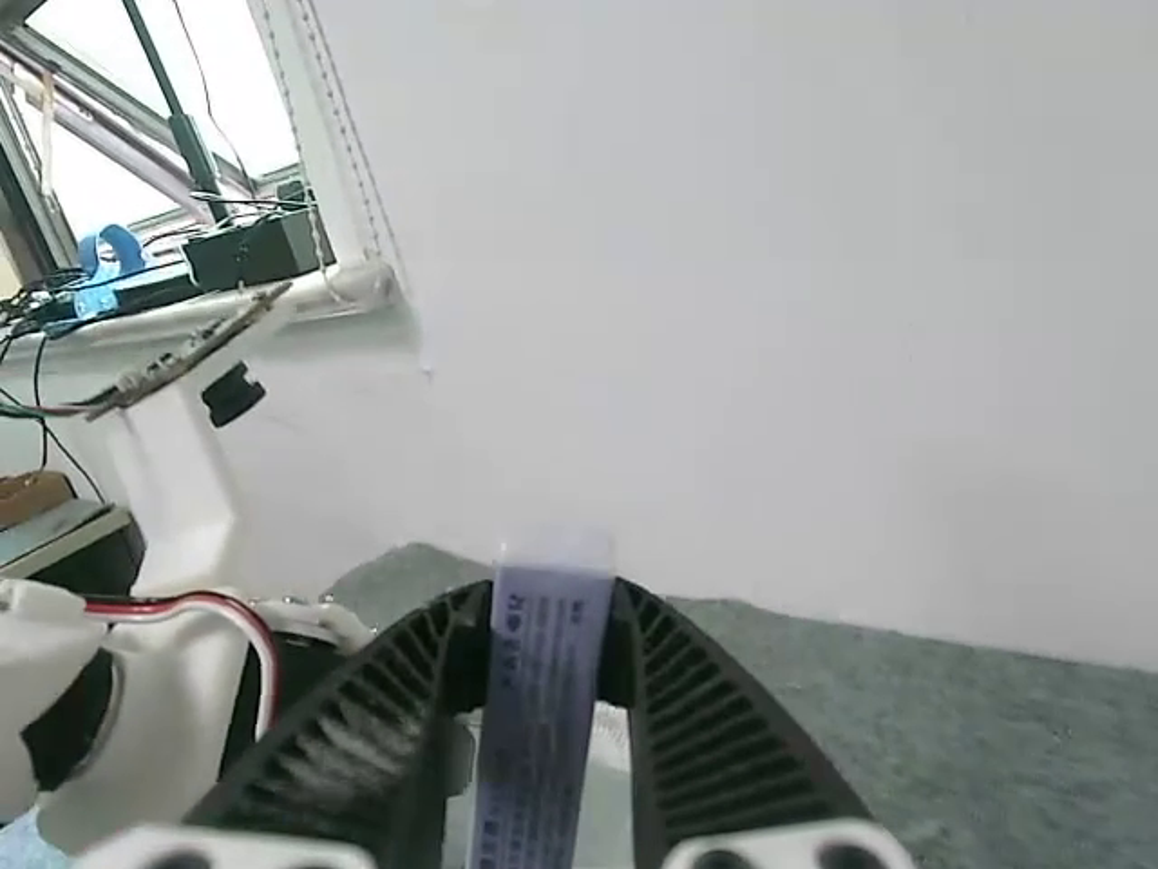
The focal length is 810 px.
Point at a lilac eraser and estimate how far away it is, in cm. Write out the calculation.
Position in the image: (532, 712)
Edge pixels: (487, 695), (595, 705)
Apparent span = √((595 − 487)² + (705 − 695)²) = 108 px
Physical span ≈ 1.6 cm
Distance = focal length × physical span / apparent span = 810 × 1.6 / 108 = 12.0 cm
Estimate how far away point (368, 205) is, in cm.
65.2
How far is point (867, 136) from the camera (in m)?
0.45
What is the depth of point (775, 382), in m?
0.54
